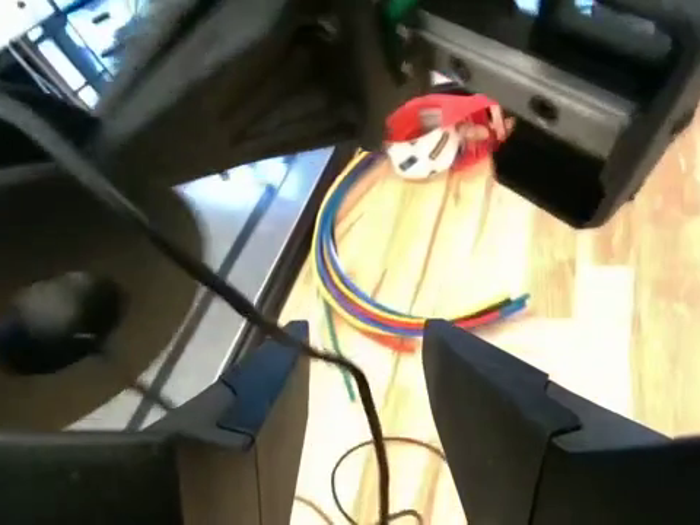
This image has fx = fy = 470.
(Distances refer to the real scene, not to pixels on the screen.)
<question>The point at (264, 502) from the point at (658, 22), distance?</question>
<answer>Close to 91 mm.</answer>
<question>The point at (82, 145) from the point at (369, 191), distance?</question>
<answer>Close to 482 mm.</answer>
<question>The point at (273, 299) from the point at (662, 263), distance?</question>
<answer>Close to 344 mm.</answer>
<question>please estimate depth for the point at (264, 502)</question>
<answer>About 62 mm.</answer>
<question>Checking: how far is the point at (261, 194) from my camera right now?</question>
<answer>Roughly 2334 mm.</answer>
<question>Checking: how far is the point at (662, 263) from my camera right now?</question>
<answer>Around 370 mm.</answer>
<question>Where along the depth axis is the point at (273, 299), counting from the camera?</question>
<answer>498 mm.</answer>
<question>I wonder if the point at (369, 191) is further away from the camera than the point at (82, 145). True or false?</question>
<answer>true</answer>
